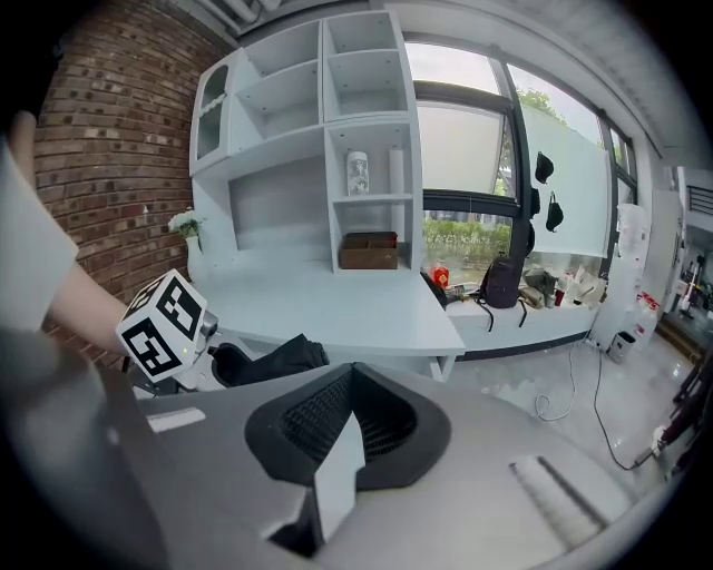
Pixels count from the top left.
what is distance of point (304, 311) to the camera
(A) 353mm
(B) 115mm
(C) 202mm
A
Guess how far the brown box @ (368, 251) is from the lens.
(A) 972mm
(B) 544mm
B
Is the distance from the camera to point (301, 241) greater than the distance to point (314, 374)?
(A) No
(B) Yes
B
